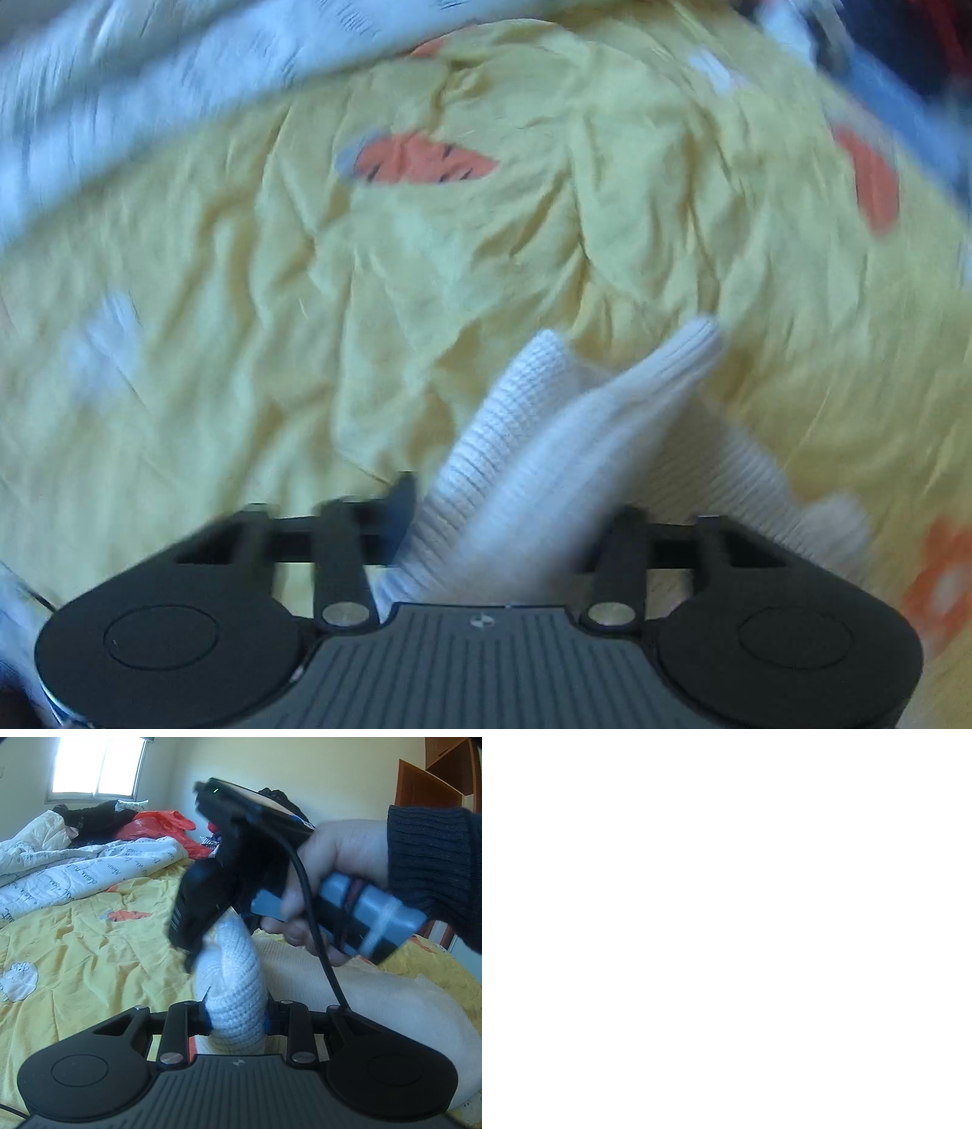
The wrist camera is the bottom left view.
> The white printed duvet seen at (x=76, y=873) is how far from the camera?
37 centimeters
> The yellow cover seen at (x=91, y=948) is how far from the camera?
25 centimeters
> The spot at pixel (x=145, y=873) is how far from the camera?
51 centimeters
